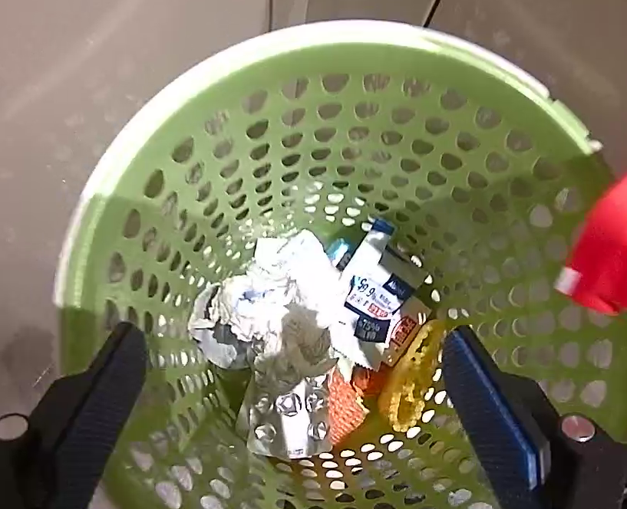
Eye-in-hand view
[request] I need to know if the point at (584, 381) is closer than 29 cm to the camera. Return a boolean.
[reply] true
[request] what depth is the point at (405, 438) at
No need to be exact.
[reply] 36 cm
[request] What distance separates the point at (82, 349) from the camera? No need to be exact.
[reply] 17 cm
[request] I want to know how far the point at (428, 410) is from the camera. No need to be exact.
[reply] 37 cm
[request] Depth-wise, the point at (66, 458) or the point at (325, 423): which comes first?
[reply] the point at (66, 458)
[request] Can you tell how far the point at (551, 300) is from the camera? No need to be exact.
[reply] 26 cm
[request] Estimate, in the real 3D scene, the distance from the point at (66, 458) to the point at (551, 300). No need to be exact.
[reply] 27 cm
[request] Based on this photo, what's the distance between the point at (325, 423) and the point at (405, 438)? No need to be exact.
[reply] 7 cm
